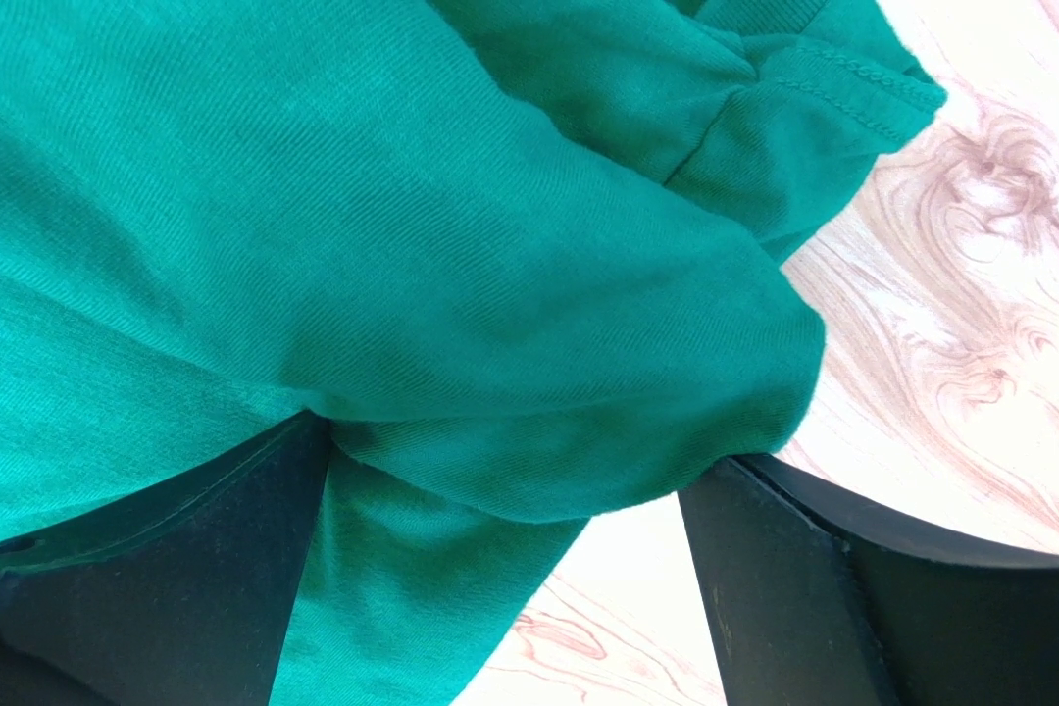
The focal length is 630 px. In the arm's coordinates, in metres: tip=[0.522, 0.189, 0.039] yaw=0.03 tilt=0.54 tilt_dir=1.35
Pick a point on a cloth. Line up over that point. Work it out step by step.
Cloth: at (426, 219)
Spot straight below the gripper: (496, 423)
Error right in the image ≈ -0.015 m
Error up in the image ≈ 0.051 m
Image right, in the arm's axes = (cos(yaw), sin(yaw)) = (cos(0.03), sin(0.03)) = (1.000, 0.030)
Image up, in the arm's axes = (-sin(yaw), cos(yaw)) = (-0.030, 1.000)
Move = error right × image right + error up × image up = -0.015 × (1.000, 0.030) + 0.051 × (-0.030, 1.000) = (-0.017, 0.051) m
Goal = tip + move = (0.522, 0.189) + (-0.017, 0.051) = (0.505, 0.240) m
Distance to move = √((-0.017)² + 0.051²) = 0.054 m
Lined up to begin with (within 0.02 m)? 0.054 ≥ 0.02, so no
